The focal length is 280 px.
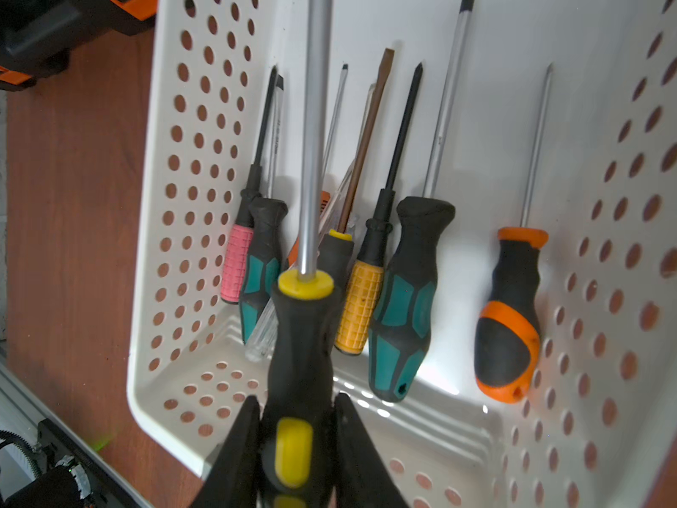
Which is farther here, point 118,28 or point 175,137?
point 118,28

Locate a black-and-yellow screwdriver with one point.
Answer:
(302, 335)

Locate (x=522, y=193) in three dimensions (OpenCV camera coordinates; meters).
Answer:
(0.092, -0.029, 0.162)

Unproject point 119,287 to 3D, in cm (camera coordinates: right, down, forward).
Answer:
(-24.0, 3.5, 28.1)

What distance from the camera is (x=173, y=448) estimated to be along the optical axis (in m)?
0.150

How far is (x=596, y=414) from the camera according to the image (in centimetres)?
10.6

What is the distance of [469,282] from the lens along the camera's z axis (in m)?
0.173

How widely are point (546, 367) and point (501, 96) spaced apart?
0.125 m

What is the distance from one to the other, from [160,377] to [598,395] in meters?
0.215

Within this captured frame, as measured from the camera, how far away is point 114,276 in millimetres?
282

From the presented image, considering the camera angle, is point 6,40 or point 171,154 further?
point 6,40

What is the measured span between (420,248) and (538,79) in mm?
95

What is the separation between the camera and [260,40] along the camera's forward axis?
0.186m

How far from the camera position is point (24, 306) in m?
0.354

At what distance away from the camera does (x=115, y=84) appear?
257mm

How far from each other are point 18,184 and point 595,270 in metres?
0.590

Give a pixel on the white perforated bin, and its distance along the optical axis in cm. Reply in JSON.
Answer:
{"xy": [152, 263], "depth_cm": 15.2}

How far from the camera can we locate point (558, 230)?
15.9 cm
